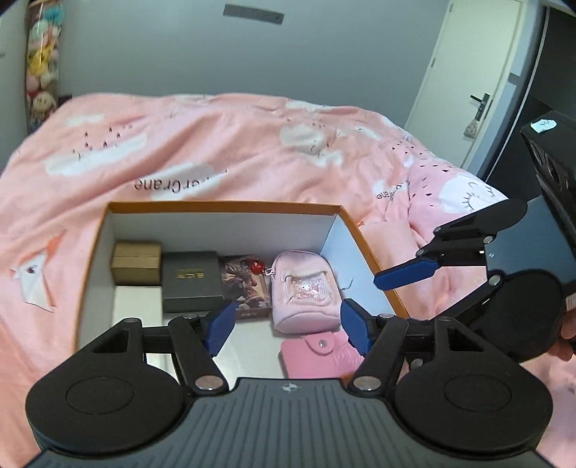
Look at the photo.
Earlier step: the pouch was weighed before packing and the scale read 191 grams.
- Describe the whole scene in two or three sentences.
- An open box with a brownish-orange rim sits on pink patterned bedding and holds small boxes and soft pink items. A black gripper reaches in from the bottom and right side of the view. Behind the bedding are a plain grey wall and a white door.
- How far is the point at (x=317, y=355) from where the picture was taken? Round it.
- 10 in
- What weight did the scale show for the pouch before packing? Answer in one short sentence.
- The scale showed 191 grams.
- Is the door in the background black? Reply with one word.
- No
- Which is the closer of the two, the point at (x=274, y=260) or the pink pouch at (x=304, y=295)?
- the pink pouch at (x=304, y=295)
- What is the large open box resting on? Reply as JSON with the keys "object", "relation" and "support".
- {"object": "large open box", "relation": "on", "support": "pink patterned bedding"}
